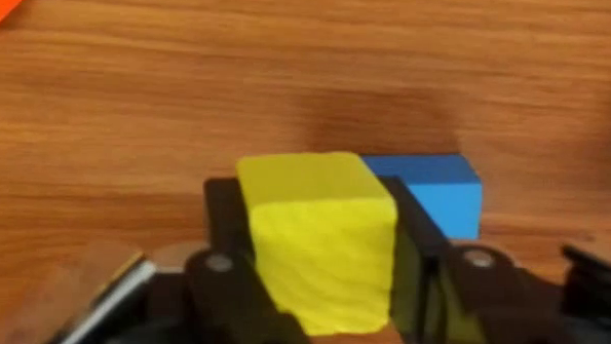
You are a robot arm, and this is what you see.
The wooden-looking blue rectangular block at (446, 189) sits 0.300 meters from the camera.
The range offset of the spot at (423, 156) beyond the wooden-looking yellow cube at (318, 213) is 0.170 meters.
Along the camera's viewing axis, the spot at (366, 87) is 0.307 meters out.
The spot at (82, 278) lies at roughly 0.116 meters from the camera.
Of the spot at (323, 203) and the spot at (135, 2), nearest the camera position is the spot at (323, 203).
